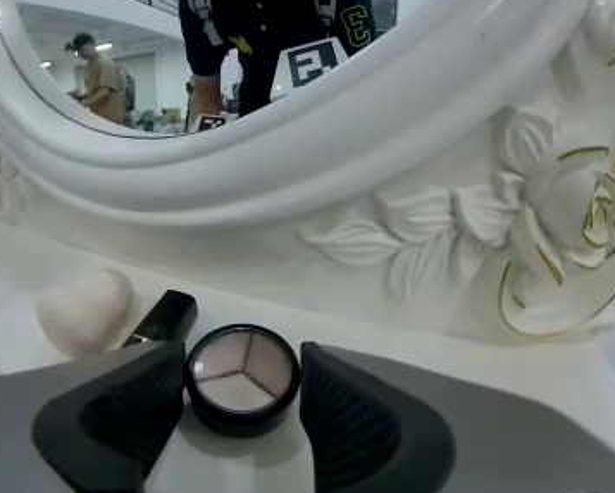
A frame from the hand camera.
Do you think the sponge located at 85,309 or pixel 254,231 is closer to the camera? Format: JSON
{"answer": "sponge located at 85,309"}
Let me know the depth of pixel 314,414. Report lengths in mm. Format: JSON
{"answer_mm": 92}
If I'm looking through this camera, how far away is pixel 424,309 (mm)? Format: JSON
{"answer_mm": 154}
